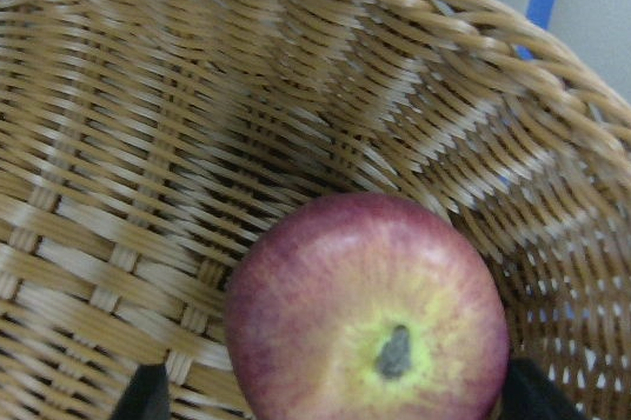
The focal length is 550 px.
pointing at the red apple at (x=367, y=333): required horizontal and vertical move
I need it in cm.
right 1, then up 2
